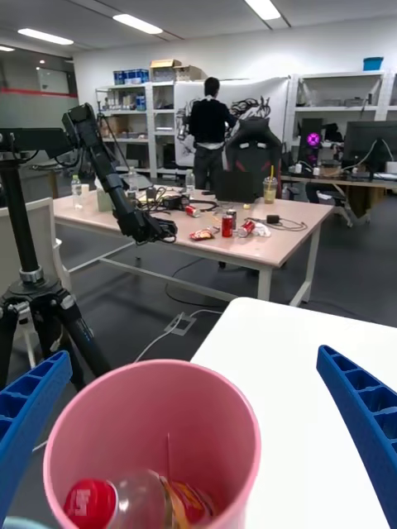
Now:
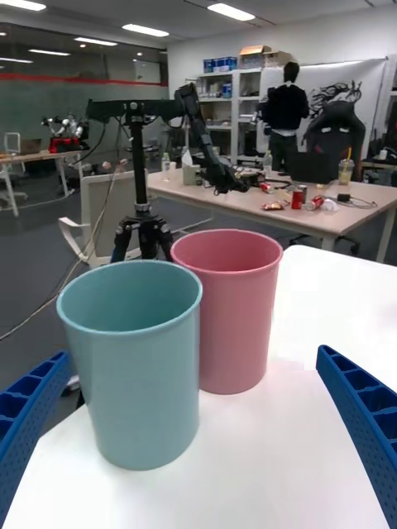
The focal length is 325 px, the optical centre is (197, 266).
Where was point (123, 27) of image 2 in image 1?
[19, 32]
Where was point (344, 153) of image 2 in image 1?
[265, 169]
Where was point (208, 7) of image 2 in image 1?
[114, 17]
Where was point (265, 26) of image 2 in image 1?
[174, 41]
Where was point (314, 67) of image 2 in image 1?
[225, 82]
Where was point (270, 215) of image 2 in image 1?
[199, 246]
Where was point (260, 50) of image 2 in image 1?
[170, 64]
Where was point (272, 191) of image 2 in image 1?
[198, 214]
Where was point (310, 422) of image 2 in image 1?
out of view
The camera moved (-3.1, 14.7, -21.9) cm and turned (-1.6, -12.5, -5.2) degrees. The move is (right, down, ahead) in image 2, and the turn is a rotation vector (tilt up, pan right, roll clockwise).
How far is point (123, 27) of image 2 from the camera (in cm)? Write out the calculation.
Match in image 1: (19, 32)
Lens distortion: small
Corrected for the turn = (19, 32) rotated by (1.6, 12.5, 5.2) degrees = (120, 27)
Shift in x = 120 - 123 = -3 px, too small to triangulate
Estimated depth ≈ 656.6 cm
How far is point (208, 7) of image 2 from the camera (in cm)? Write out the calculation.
Match in image 1: (114, 17)
Lens distortion: small
Corrected for the turn = (114, 17) rotated by (1.6, 12.5, 5.2) degrees = (209, 5)
Shift in y = 5 - 7 = -2 px, too small to triangulate
Estimated depth ≈ 556.5 cm
